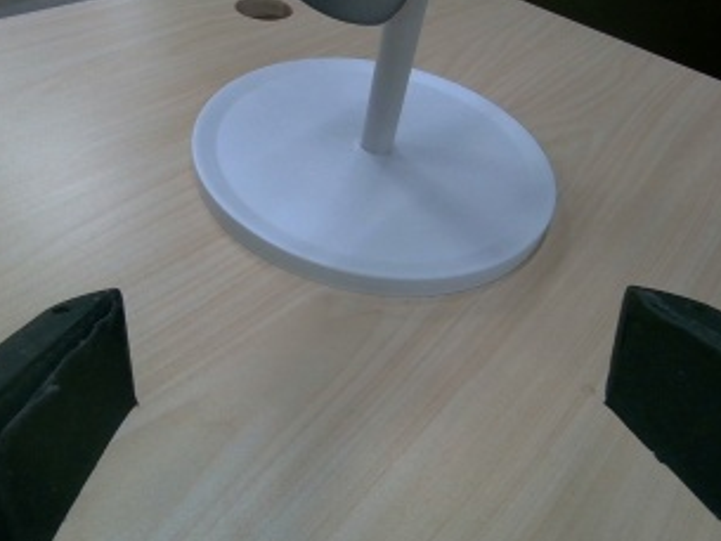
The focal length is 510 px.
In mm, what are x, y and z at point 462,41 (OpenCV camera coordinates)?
(84, -192, 436)

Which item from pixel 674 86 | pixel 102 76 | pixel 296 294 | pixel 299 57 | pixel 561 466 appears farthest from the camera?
pixel 674 86

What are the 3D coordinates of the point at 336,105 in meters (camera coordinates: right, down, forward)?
(-0.015, -0.103, 0.319)

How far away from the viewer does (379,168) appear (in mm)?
282

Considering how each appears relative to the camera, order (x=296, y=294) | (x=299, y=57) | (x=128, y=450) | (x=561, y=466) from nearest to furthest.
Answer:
(x=128, y=450)
(x=561, y=466)
(x=296, y=294)
(x=299, y=57)

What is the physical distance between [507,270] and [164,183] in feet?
0.58

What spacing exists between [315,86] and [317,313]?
0.17 meters

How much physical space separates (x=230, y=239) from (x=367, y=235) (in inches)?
2.57

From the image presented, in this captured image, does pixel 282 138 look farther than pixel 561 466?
Yes

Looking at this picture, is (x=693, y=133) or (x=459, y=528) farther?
(x=693, y=133)

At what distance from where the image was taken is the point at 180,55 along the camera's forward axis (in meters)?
0.35

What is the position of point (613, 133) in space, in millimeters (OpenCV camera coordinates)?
(176, -96, 373)

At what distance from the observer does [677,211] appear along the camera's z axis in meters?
0.32

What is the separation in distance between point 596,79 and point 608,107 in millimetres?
45

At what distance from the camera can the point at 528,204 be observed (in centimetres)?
28.3

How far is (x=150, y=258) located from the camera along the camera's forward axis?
0.22m

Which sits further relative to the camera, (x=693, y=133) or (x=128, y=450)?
(x=693, y=133)

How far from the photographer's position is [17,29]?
337mm

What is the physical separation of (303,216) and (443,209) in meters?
0.07

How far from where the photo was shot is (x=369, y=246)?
240 millimetres

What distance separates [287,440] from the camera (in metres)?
0.18

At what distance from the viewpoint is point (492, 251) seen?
252 mm

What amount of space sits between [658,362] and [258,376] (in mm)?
145
